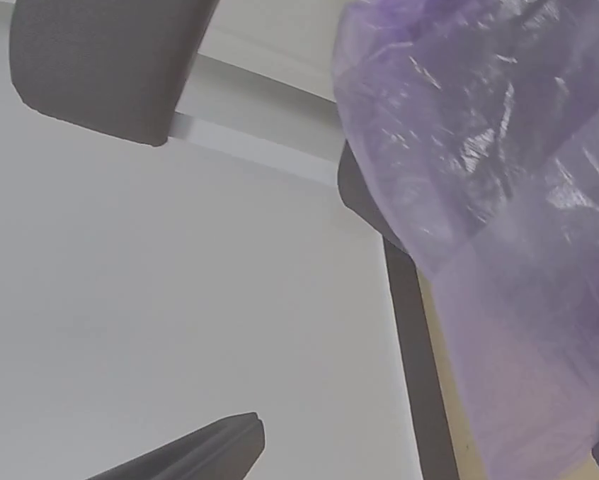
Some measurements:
closer one? the point at 171,432 / the point at 117,55 Answer: The point at 117,55 is closer to the camera.
Straight-line distance, the point at 301,65 to the point at 192,398? Answer: About 26.6 inches, straight-line.
Range to the point at 175,313? Answer: About 26.6 inches from the camera.
I want to know how far the point at 299,228 is from the camera. Answer: 34.7 inches.
Which is nearer to us in this shot, the point at 192,398 or the point at 253,237? Answer: That would be the point at 192,398.
What depth does the camera see the point at 301,65 at? Answer: Depth: 30.0 inches.
From the point at 299,228, how far is the point at 175,313? Answer: Just about 13.5 inches.
In three-dimensional space, how far apart are the point at 117,55 and the point at 253,237? Answer: I get 21.3 inches.
